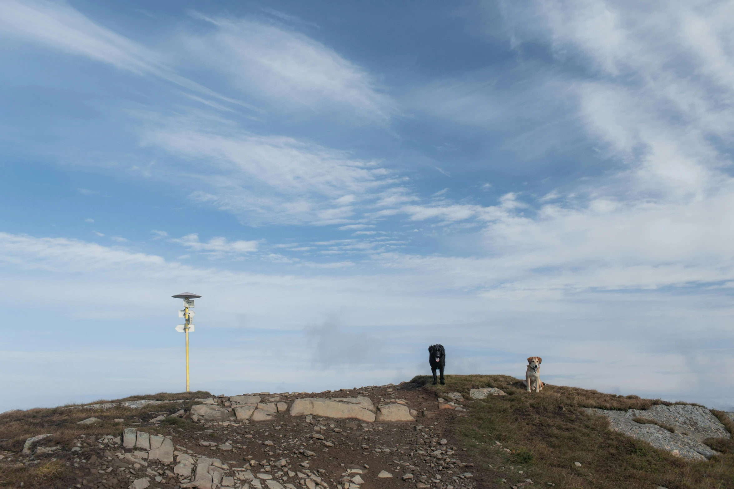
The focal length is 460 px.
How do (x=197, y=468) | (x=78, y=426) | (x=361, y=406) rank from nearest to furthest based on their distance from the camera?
(x=197, y=468) < (x=78, y=426) < (x=361, y=406)

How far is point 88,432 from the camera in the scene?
14500 mm

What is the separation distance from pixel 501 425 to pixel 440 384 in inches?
198

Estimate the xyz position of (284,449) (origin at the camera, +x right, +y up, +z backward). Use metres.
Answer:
(-2.83, -7.03, -15.75)

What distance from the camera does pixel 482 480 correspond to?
583 inches

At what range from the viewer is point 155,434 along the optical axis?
48.2 ft

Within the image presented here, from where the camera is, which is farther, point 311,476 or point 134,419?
point 134,419

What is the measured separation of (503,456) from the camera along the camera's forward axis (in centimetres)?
1653

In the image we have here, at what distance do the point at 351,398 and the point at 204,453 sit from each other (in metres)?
7.72

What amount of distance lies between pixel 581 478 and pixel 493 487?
3.41m

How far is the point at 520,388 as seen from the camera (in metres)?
23.3

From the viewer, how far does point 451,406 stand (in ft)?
69.5

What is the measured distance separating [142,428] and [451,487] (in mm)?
10155

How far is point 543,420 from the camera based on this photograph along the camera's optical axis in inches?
771

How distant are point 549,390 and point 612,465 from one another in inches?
261

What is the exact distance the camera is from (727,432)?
21.2 metres

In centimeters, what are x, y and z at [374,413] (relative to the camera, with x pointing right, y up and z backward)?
(33, -728, -1973)

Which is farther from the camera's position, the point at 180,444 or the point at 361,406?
the point at 361,406

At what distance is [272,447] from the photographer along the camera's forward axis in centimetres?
1584

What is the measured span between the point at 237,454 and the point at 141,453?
9.44ft

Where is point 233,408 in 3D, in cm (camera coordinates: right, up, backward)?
(-551, -673, -1888)

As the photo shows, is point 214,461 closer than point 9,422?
Yes

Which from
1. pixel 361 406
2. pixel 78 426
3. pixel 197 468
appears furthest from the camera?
pixel 361 406
